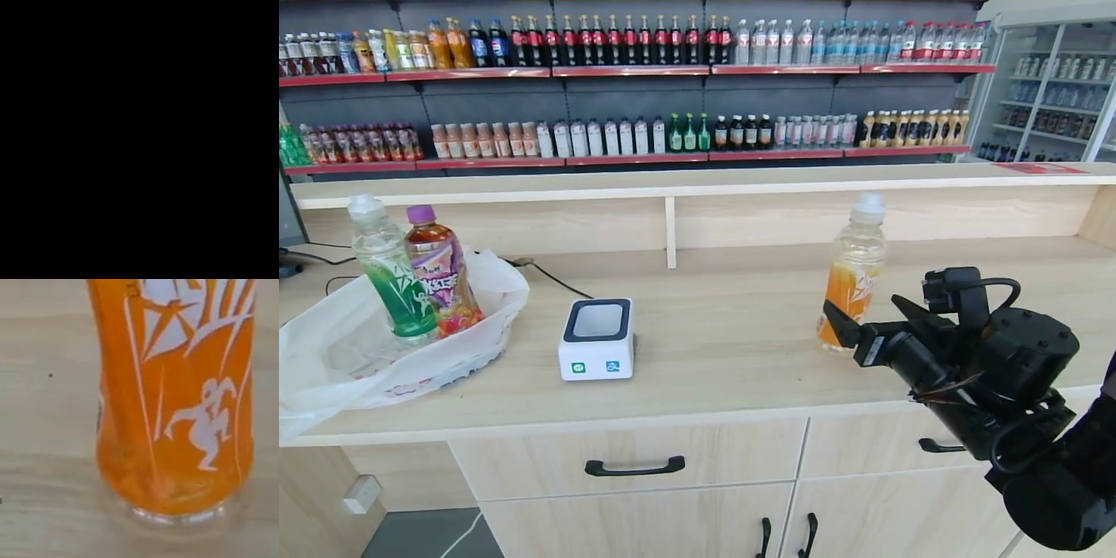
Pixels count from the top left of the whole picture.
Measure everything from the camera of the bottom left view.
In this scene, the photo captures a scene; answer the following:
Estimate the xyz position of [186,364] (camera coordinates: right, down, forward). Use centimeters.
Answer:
(1.5, -1.7, 14.8)

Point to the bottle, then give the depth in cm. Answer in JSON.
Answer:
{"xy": [174, 372], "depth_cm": 15.1}

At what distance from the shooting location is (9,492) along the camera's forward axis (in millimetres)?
241

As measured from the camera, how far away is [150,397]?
0.524 ft

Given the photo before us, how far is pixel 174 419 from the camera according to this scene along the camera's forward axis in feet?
0.54

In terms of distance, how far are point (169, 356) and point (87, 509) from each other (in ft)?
0.36

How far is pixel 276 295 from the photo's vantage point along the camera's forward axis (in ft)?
1.20

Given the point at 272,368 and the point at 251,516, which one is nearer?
the point at 251,516

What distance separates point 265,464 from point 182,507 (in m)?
0.07

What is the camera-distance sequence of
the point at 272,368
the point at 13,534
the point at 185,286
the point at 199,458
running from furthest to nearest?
the point at 272,368
the point at 13,534
the point at 199,458
the point at 185,286

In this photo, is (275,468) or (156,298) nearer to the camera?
(156,298)

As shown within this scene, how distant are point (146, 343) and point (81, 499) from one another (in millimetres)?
115

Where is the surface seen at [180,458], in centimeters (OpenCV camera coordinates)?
(1.5, 1.4, 17.9)

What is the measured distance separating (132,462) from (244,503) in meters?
0.07

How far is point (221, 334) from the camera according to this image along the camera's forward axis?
0.14 meters

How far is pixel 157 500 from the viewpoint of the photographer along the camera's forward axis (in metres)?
0.20

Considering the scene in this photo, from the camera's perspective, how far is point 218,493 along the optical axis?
204 millimetres

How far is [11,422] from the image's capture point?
280 millimetres
